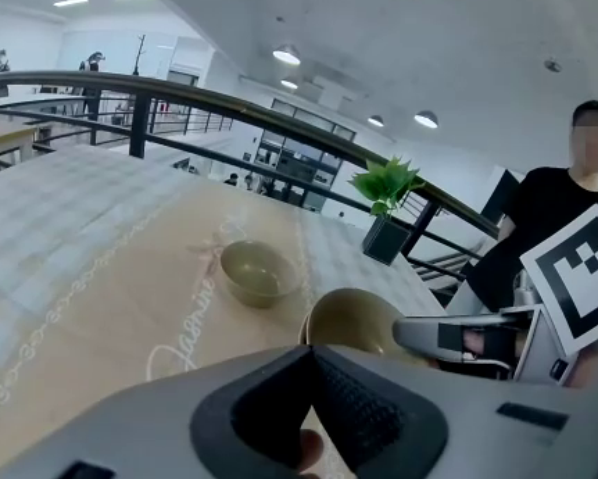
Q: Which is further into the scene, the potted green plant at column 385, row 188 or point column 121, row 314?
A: the potted green plant at column 385, row 188
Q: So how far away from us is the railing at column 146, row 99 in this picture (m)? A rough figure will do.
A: about 0.62 m
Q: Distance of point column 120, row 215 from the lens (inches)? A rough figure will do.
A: about 13 in
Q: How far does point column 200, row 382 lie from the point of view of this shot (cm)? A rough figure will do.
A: about 7 cm
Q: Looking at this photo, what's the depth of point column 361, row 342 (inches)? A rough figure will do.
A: about 7 in
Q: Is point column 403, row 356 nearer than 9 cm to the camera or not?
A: no
